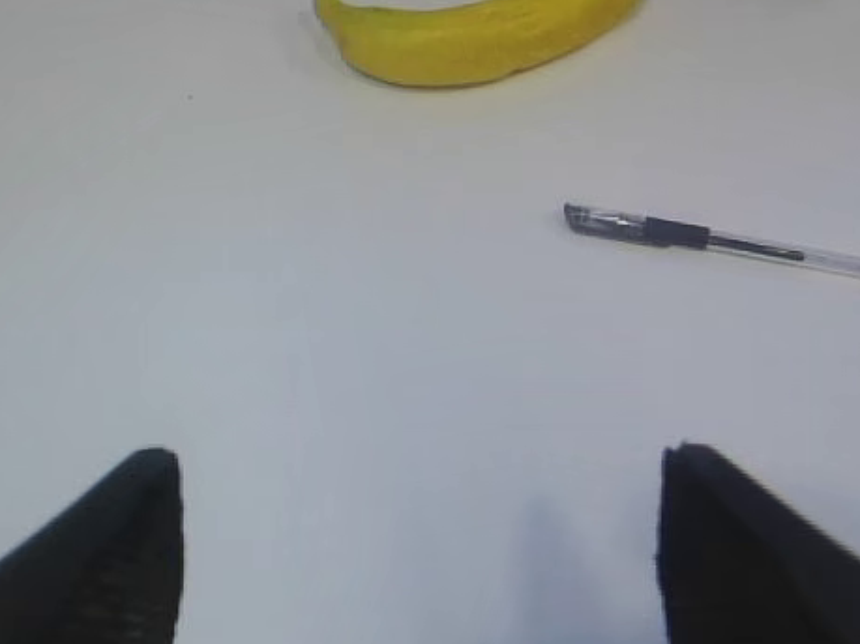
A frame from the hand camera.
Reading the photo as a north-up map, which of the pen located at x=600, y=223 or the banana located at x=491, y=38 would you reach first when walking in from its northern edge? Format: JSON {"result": "the banana"}
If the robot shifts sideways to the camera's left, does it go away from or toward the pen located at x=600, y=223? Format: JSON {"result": "away from"}
